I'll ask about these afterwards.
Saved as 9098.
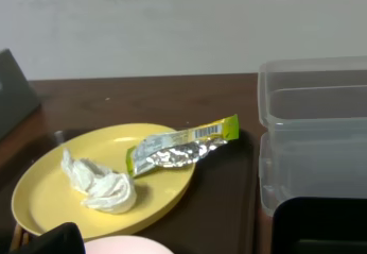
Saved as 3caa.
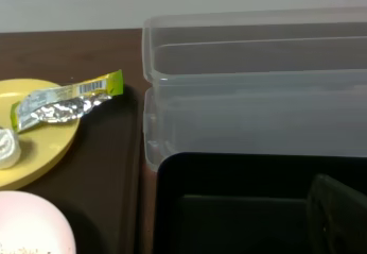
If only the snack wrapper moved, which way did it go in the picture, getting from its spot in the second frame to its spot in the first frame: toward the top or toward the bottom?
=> Toward the bottom
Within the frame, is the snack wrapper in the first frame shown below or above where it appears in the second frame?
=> Below
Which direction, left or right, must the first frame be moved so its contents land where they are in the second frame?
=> Left
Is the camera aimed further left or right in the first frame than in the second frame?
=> Left
